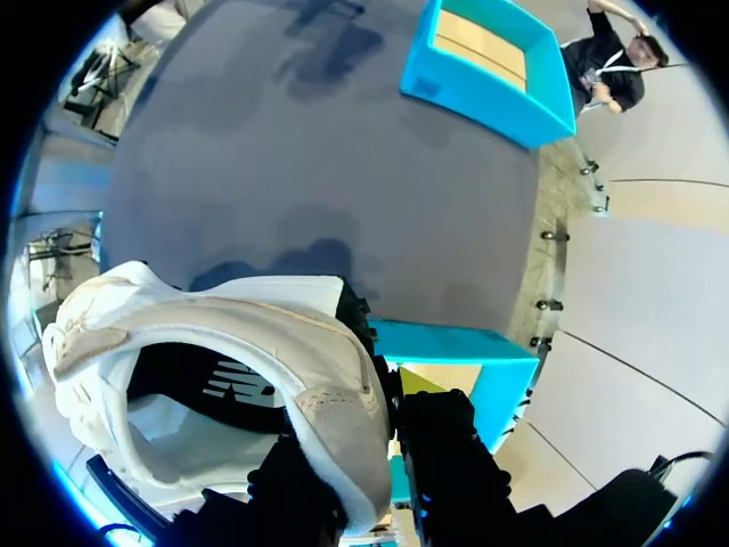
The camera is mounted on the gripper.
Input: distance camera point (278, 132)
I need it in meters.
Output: 0.310 meters
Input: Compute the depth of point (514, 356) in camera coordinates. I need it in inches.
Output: 12.6 inches
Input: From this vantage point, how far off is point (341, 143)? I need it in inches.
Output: 13.1 inches
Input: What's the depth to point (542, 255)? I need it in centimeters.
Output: 136.9 centimeters
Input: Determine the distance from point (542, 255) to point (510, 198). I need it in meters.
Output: 1.285 meters
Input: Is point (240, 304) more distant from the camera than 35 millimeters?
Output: yes
